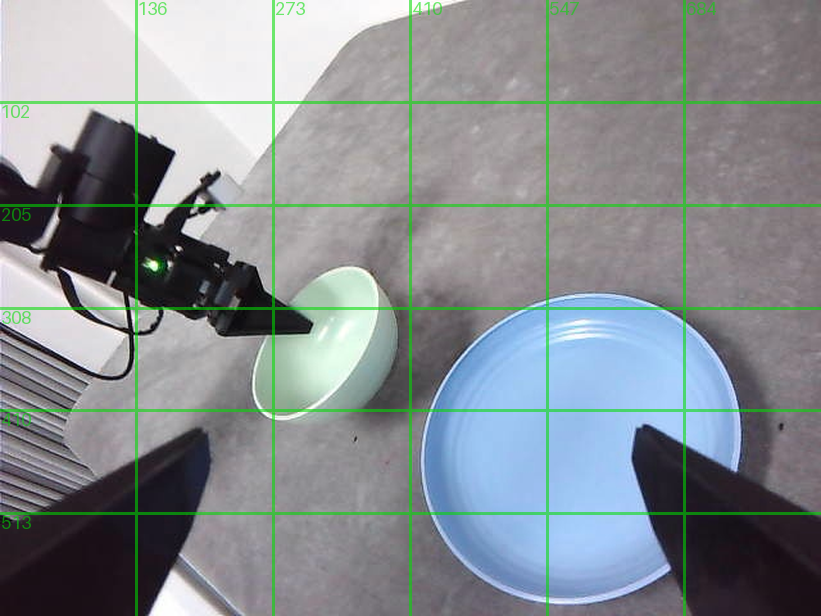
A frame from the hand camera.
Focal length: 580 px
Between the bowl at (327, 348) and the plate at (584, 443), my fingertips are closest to the plate.
